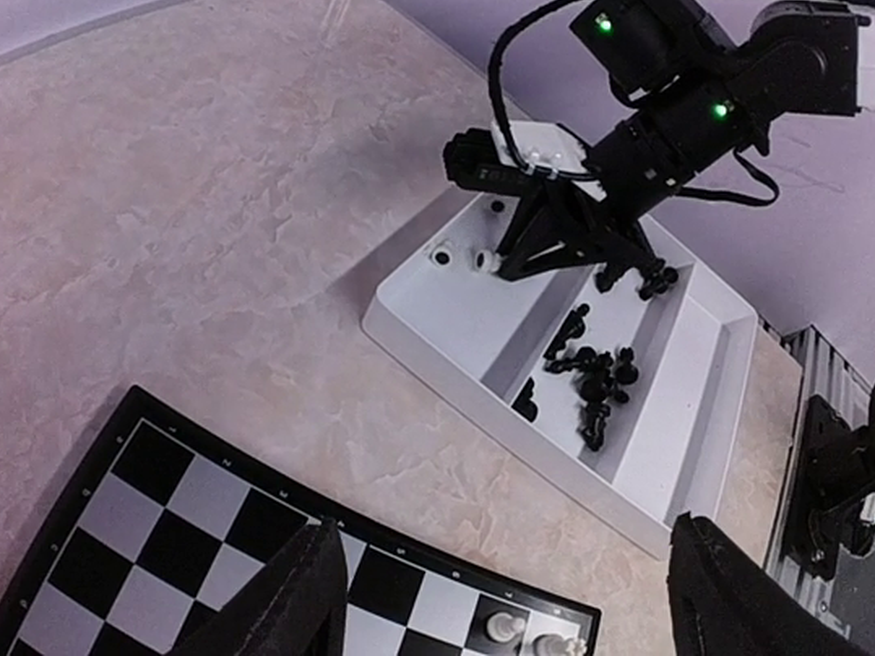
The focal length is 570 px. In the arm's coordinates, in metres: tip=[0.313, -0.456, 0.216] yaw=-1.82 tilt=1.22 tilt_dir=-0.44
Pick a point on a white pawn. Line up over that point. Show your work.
White pawn: at (505, 627)
Going straight down, the gripper lands at: (313, 623)
Gap right in the picture ≈ 0.096 m
Gap up in the picture ≈ 0.005 m
Picture right, in the arm's axes = (cos(yaw), sin(yaw)) = (cos(-1.82), sin(-1.82)) = (-0.247, -0.969)
Picture up, in the arm's axes = (-sin(yaw), cos(yaw)) = (0.969, -0.247)
Move = gap right × picture right + gap up × picture up = 0.096 × (-0.247, -0.969) + 0.005 × (0.969, -0.247) = (-0.019, -0.094) m
New position = tip + move = (0.313, -0.456) + (-0.019, -0.094) = (0.294, -0.550) m
Distance to move = √((-0.019)² + (-0.094)²) = 0.096 m
Already lined up (within 0.02 m)? 0.096 ≥ 0.02, so no
